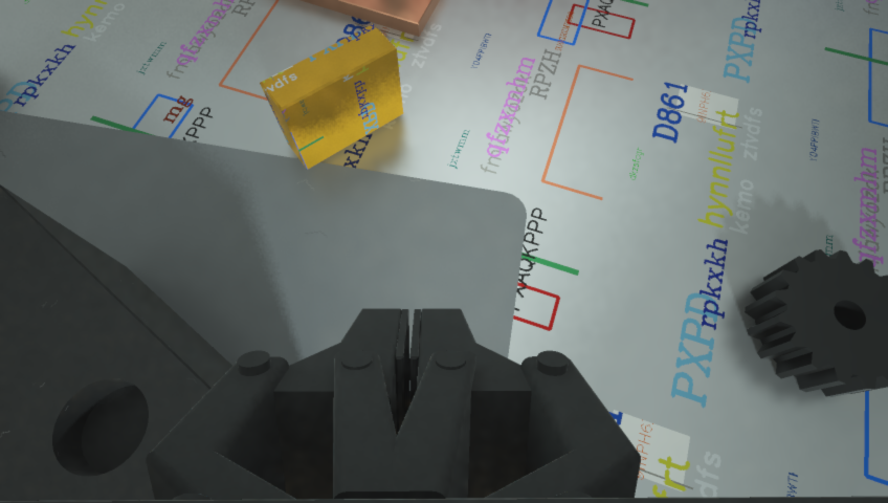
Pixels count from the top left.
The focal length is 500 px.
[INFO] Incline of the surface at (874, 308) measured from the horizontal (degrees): 0 degrees
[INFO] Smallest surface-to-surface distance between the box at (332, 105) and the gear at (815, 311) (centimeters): 17.0 centimetres
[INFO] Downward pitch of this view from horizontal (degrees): 66 degrees
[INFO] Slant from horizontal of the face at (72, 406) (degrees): 89 degrees
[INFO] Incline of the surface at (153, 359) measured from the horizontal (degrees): 0 degrees
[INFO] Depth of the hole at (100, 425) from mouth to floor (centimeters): 1.1 centimetres
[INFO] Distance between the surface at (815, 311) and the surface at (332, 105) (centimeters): 19.8 centimetres
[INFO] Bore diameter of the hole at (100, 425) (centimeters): 2.2 centimetres
